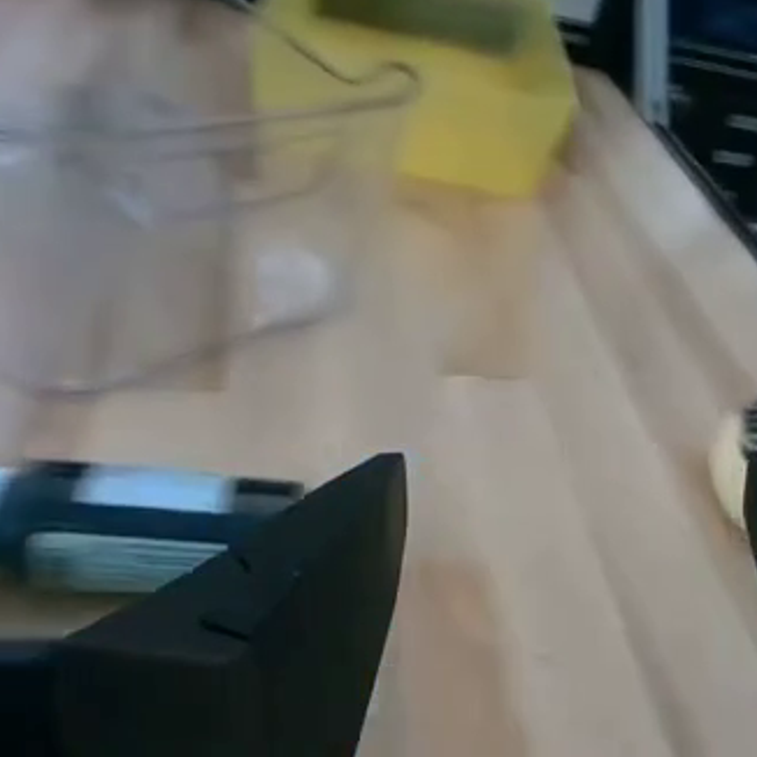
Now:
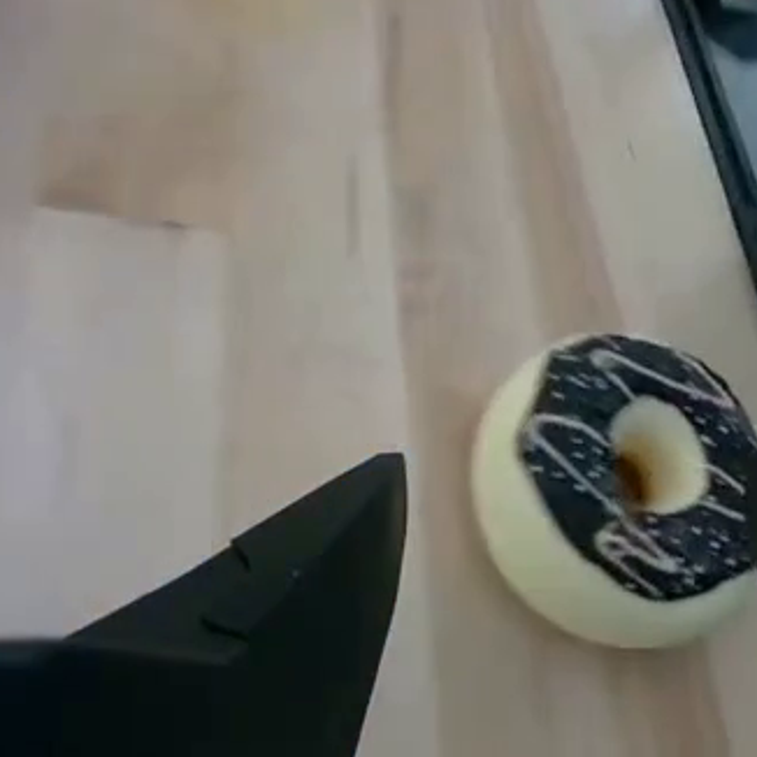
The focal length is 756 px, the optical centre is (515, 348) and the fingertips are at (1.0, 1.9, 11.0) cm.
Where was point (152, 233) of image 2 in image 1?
[498, 383]
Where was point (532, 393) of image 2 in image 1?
[741, 425]
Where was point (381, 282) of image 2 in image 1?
[621, 394]
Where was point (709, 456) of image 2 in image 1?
out of view
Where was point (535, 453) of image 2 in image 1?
[752, 452]
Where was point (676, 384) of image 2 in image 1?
out of view
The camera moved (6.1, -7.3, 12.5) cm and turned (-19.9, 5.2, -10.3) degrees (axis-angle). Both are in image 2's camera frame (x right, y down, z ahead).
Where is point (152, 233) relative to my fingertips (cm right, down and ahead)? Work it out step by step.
In image 1: (498, 383)
Lens distortion: small
Corrected for the turn = (498, 383) rotated by (19.9, -5.2, 10.3) degrees = (445, 104)
Parallax in x = 445 - 152 = 293 px
Pixels from centre = 445 - 515 = -70 px
Depth = (focal length * move right - pixels from centre * move ahead) / parallax = (756 * 6.1 - (-70) * 12.5) / 293 = (4611.6 - (-875)) / 293 = 5486.6 / 293 = 18.7 cm
Right of the camera = (x - centre x) * depth / focal length = (152 - 515) * 18.7 / 756 = -9.0 cm
Down from the camera = (y - centre y) * depth / focal length = (233 - 348) * 18.7 / 756 = -2.8 cm
Offset = (right, down, depth) - fingertips = (-9.0, -2.8, 18.7) - (1.0, 1.9, 11.0) = (-10.0, -4.7, 7.7) cm
Between the fingers? no
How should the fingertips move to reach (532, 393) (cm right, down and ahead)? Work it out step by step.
In image 1: (741, 425)
Lens distortion: small
Corrected for the turn = (741, 425) rotated by (19.9, -5.2, 10.3) degrees = (677, 194)
Parallax in y = 194 - 393 = -199 px
Pixels from centre = 194 - 348 = -154 px
Depth = (focal length * move down - pixels from centre * move ahead) / parallax = (756 * (-7.3) - (-154) * 12.5) / (-199) = (-5518.8 - (-1925)) / (-199) = -3593.8 / (-199) = 18.1 cm
Right of the camera = (x - centre x) * depth / focal length = (532 - 515) * 18.1 / 756 = 0.4 cm
Down from the camera = (y - centre y) * depth / focal length = (393 - 348) * 18.1 / 756 = 1.1 cm
Offset = (right, down, depth) - fingertips = (0.4, 1.1, 18.1) - (1.0, 1.9, 11.0) = (-0.6, -0.8, 7.1) cm
Between the fingers? no
